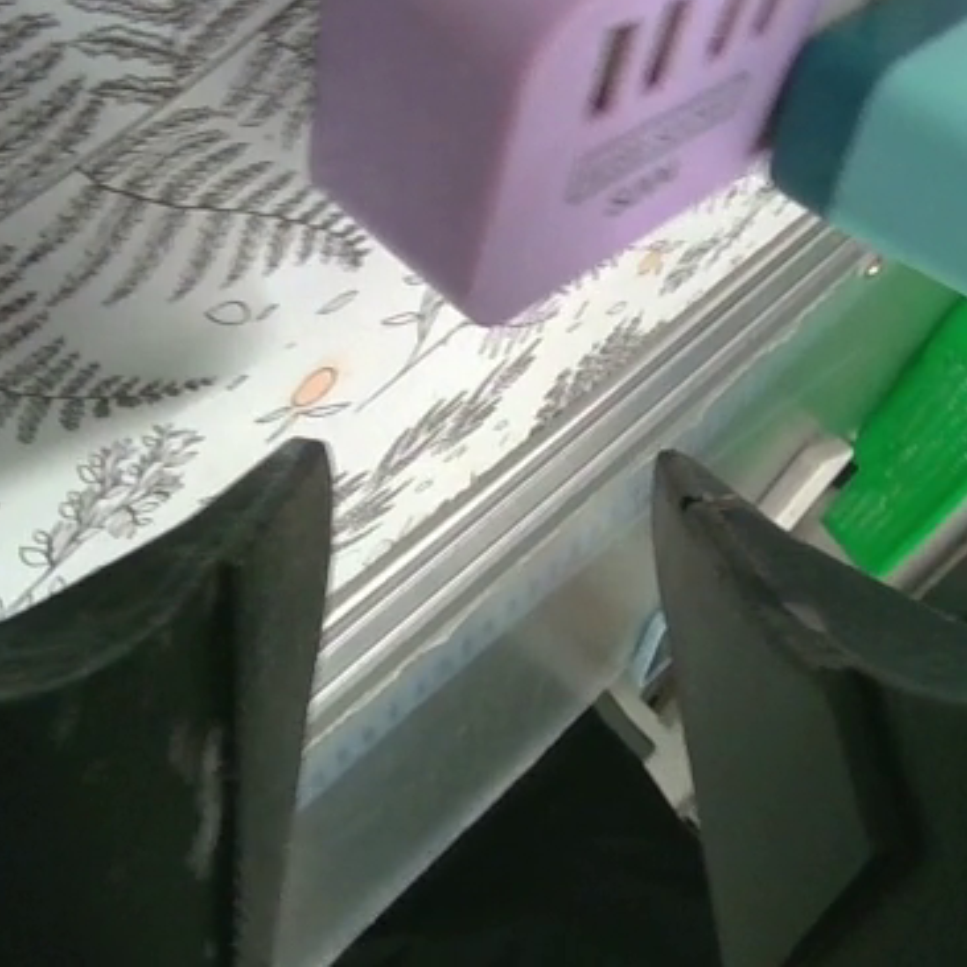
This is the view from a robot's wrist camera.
- measured fingertip distance to the socket strip at 545,46: 7 centimeters
